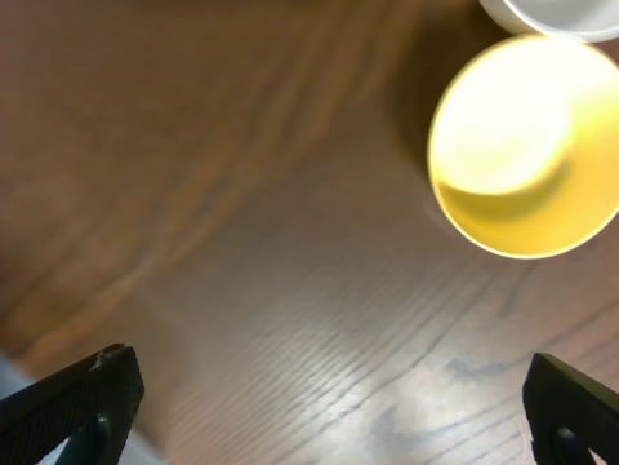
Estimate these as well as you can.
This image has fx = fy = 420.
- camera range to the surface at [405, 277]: 285 millimeters
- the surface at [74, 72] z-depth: 262 millimeters
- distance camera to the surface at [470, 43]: 257 millimeters
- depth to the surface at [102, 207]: 277 millimeters
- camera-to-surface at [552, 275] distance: 285 millimeters
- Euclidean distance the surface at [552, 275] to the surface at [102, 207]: 309 millimeters
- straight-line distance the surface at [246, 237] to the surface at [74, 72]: 146 millimeters
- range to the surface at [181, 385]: 300 millimeters
